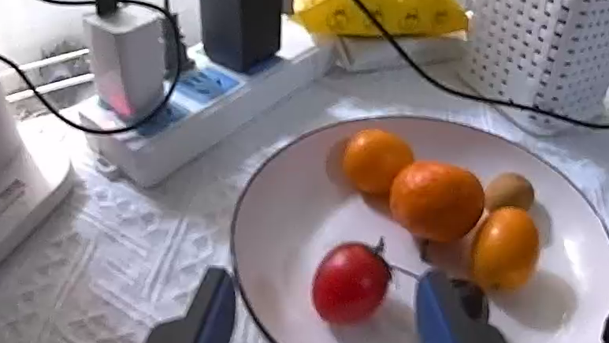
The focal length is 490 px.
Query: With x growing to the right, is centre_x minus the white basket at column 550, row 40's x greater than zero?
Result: no
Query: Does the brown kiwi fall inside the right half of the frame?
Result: yes
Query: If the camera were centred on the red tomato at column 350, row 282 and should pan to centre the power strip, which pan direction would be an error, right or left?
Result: right
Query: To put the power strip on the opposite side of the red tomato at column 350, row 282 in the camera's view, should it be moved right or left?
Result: right
